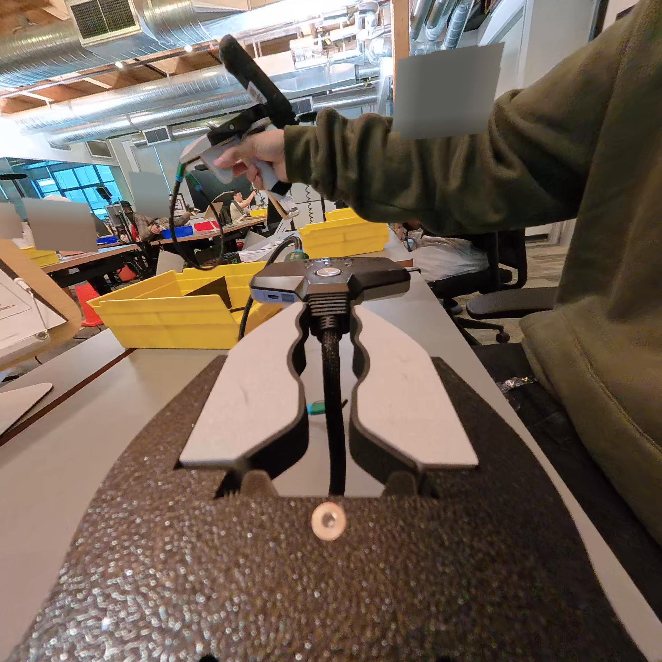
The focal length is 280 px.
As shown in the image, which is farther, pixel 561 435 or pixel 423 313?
pixel 423 313

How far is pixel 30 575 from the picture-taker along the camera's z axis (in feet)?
0.655

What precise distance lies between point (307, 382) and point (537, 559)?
322 millimetres

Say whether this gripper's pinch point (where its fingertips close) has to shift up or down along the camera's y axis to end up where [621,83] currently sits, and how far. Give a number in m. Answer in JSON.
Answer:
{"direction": "up", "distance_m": 0.207}

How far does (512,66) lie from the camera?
320.6 centimetres

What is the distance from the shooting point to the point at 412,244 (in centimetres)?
120.4

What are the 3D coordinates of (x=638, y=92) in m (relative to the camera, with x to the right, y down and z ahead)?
(0.259, -0.201, 0.234)

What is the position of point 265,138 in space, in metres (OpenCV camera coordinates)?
(-0.095, -0.278, 0.402)

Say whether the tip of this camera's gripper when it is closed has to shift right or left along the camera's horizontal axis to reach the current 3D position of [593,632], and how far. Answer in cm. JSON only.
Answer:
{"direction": "right", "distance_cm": 3.9}

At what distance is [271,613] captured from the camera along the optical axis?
0.039 m

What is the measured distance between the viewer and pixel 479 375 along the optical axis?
324 millimetres

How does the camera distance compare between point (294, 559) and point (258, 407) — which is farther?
point (258, 407)

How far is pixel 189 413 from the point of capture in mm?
73

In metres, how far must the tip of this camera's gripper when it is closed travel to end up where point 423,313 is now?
0.385

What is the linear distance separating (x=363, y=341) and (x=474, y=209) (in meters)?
0.412

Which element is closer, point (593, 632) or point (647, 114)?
point (593, 632)

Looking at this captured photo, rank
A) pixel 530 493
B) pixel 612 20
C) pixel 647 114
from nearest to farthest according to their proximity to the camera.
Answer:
1. pixel 530 493
2. pixel 647 114
3. pixel 612 20

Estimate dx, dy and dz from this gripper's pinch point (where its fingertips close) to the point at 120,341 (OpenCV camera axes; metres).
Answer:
(-0.404, 0.031, 0.391)

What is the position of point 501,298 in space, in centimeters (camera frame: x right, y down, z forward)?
(32.1, -6.2, 52.3)

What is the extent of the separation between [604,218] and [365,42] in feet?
17.842

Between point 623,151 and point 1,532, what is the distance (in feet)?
2.104

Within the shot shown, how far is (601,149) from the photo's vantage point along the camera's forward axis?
0.275 metres

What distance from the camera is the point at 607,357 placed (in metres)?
0.245

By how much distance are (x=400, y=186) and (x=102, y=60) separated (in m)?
4.721

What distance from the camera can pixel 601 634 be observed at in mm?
41

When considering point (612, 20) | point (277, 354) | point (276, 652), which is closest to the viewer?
point (276, 652)

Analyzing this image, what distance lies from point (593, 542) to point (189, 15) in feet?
14.388
